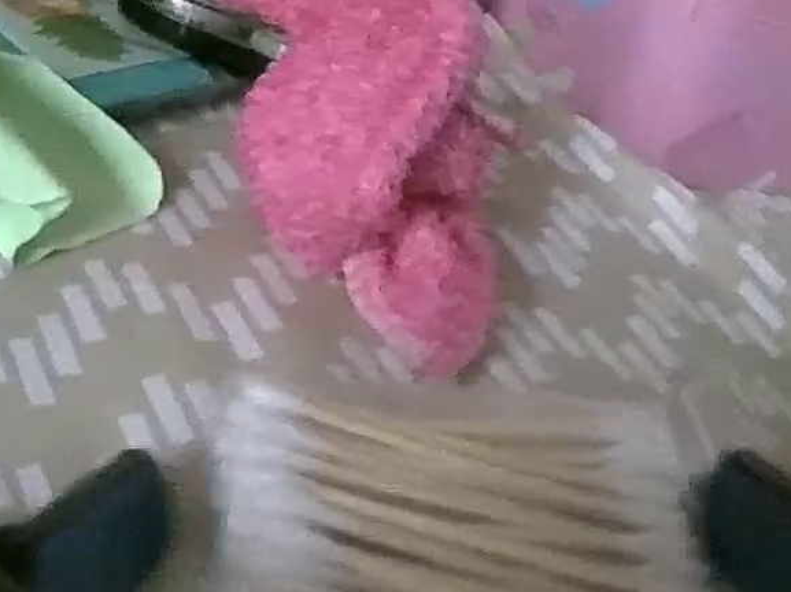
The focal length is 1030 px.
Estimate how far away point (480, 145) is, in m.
0.21
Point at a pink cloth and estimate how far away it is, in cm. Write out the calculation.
Pixel: (359, 144)
Endpoints: (243, 170), (479, 114)
Span in pixels = √((479 − 243)² + (170 − 114)²) = 243 px
Physical span ≈ 4.9 cm
Distance from the camera = focal length × physical span / span in pixels = 1030 × 4.9 / 243 = 20.8 cm
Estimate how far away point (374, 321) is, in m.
0.21
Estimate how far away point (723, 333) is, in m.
0.24
